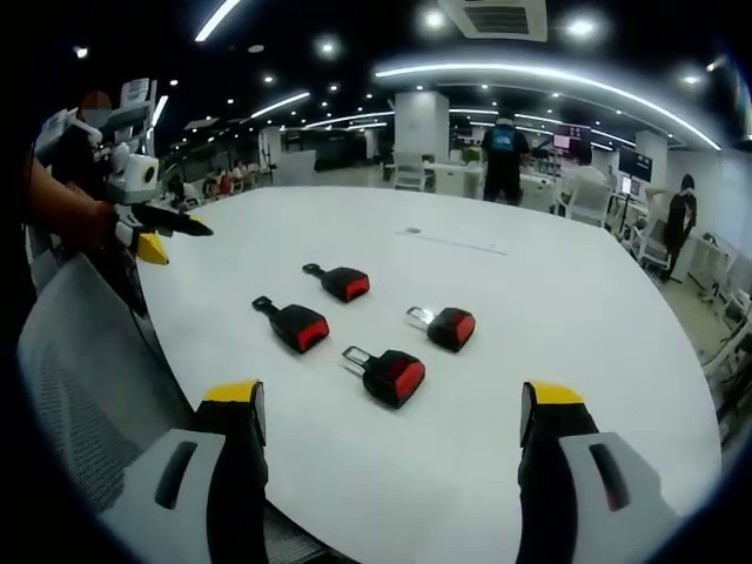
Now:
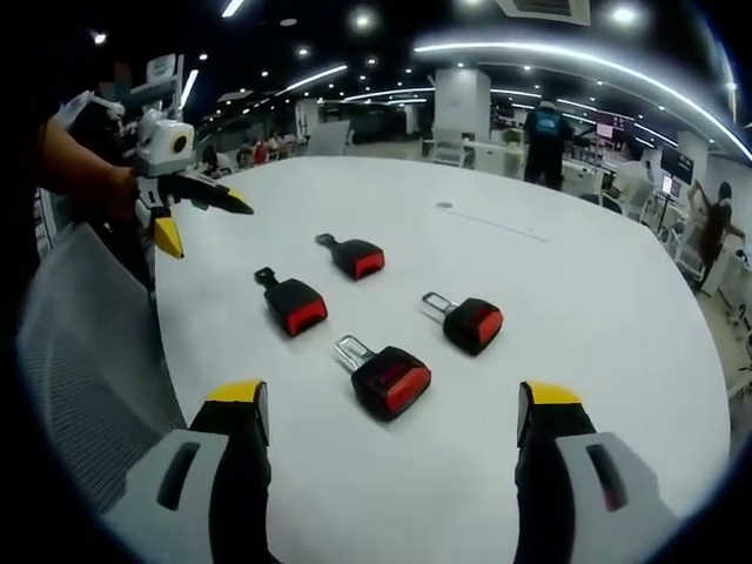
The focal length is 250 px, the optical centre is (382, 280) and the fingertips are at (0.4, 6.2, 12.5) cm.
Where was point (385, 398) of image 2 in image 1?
[395, 387]
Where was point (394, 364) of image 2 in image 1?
[396, 361]
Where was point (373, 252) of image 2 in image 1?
[359, 277]
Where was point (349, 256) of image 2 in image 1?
[338, 282]
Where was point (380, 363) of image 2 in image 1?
[384, 363]
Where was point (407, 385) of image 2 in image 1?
[408, 377]
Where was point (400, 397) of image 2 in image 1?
[404, 387]
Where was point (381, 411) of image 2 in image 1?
[391, 400]
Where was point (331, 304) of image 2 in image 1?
[330, 324]
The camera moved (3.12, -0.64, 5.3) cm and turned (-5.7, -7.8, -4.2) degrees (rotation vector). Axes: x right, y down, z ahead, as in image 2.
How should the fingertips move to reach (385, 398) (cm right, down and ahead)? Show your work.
In image 1: (395, 387)
Lens distortion: small
Corrected for the turn = (395, 387) rotated by (5.7, 7.8, 4.2) degrees = (422, 362)
Disparity in x = 422 - 385 = 37 px
Pixels from centre = 422 - 382 = 40 px
Depth = (focal length · move right - pixels from centre · move ahead) / disparity = (250 · 3.12 - 40 · 5.3) / 37 = (780 - 212) / 37 = 568 / 37 = 15.4 cm
Right of the camera ≈ 0.2 cm
Down from the camera ≈ 7.9 cm
Offset = (right, down, depth) - fingertips = (0.2, 7.9, 15.4) - (0.4, 6.2, 12.5) = (-0.2, 1.7, 2.9) cm
Between the fingers? no
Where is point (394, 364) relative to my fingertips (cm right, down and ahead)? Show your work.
In image 1: (396, 361)
Lens distortion: small
Corrected for the turn = (396, 361) rotated by (5.7, 7.8, 4.2) degrees = (425, 337)
Disparity in x = 425 - 394 = 31 px
Pixels from centre = 425 - 382 = 43 px
Depth = (focal length · move right - pixels from centre · move ahead) / disparity = (250 · 3.12 - 43 · 5.3) / 31 = (780 - 227.9) / 31 = 552.1 / 31 = 17.8 cm
Right of the camera ≈ 0.9 cm
Down from the camera ≈ 6.3 cm
Offset = (right, down, depth) - fingertips = (0.9, 6.3, 17.8) - (0.4, 6.2, 12.5) = (0.5, 0.1, 5.3) cm
Between the fingers? no
